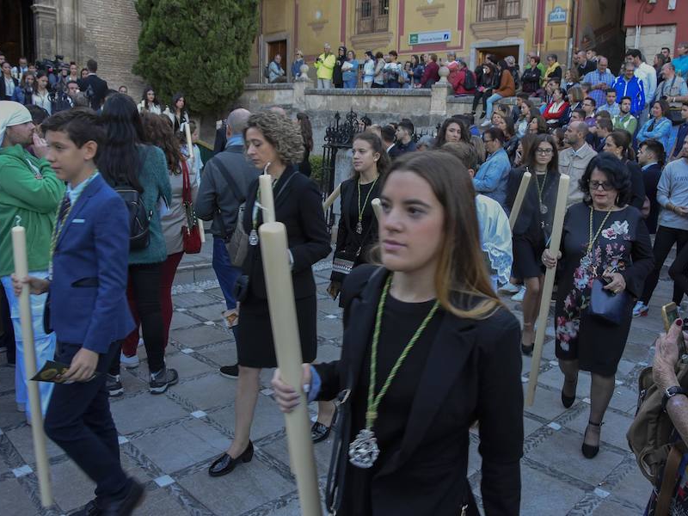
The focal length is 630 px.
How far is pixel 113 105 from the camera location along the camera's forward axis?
401cm

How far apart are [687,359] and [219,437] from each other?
278 cm

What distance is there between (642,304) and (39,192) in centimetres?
610

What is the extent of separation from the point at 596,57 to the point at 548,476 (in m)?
14.8

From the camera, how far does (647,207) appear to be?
7.52m

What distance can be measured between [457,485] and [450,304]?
1.71 ft

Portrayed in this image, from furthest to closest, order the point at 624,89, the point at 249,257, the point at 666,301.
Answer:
1. the point at 624,89
2. the point at 666,301
3. the point at 249,257

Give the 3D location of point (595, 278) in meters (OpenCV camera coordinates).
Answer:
(1.53, 0.12, 3.76)

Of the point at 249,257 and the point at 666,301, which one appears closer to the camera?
the point at 249,257

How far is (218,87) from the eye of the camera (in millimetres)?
22940

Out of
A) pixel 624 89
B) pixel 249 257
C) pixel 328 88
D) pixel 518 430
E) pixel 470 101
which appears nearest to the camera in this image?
pixel 518 430

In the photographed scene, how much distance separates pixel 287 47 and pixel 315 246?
28085mm

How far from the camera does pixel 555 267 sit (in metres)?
3.82

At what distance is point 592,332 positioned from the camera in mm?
3720

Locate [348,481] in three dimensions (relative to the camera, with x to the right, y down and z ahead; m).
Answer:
(0.01, 0.62, 1.74)

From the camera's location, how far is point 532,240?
222 inches

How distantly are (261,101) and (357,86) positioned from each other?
12.0 ft

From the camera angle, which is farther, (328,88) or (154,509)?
(328,88)

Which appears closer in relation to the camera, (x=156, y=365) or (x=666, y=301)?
(x=156, y=365)

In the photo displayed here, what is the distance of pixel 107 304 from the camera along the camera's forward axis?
8.88 ft

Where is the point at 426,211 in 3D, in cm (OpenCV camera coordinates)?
(21, -12, 162)

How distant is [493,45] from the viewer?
22662 mm

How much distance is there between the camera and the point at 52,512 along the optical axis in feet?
10.2
